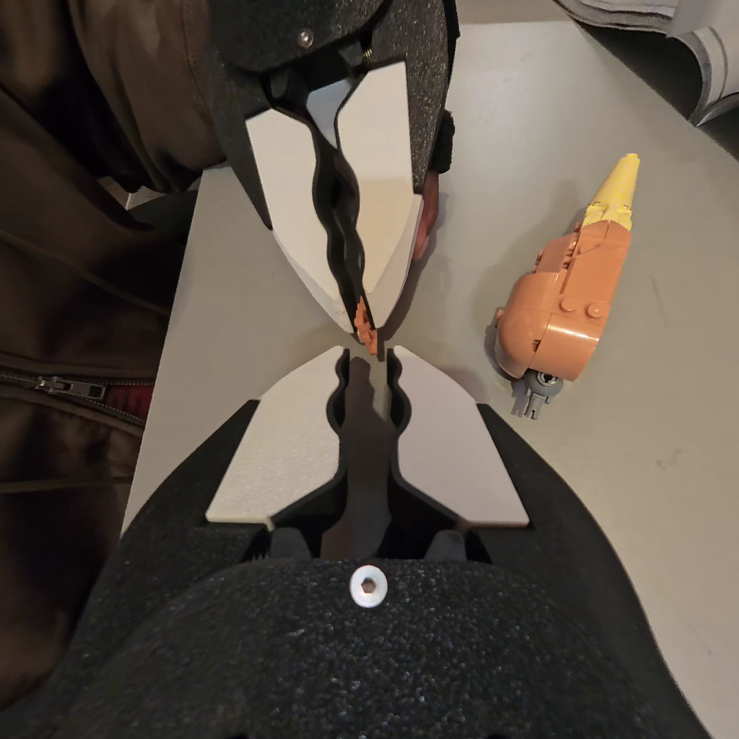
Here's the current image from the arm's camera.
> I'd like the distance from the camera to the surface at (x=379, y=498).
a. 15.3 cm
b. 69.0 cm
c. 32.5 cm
a
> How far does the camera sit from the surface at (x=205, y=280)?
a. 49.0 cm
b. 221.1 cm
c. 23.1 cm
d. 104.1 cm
c
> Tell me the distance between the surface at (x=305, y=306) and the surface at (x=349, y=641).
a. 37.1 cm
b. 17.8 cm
b
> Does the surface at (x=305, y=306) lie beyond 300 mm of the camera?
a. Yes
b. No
b
